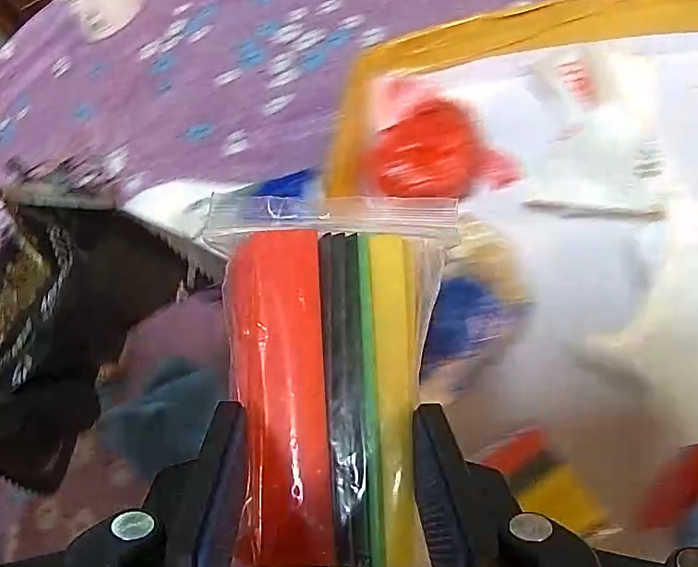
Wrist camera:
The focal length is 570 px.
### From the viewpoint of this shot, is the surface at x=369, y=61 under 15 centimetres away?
No

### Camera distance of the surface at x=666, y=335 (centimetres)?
17.5 centimetres

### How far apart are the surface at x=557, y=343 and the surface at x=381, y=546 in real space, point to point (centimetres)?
13.1 centimetres

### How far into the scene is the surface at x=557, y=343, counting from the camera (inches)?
8.5 inches

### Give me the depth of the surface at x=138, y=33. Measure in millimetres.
556 millimetres

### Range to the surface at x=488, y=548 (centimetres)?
7.8 centimetres

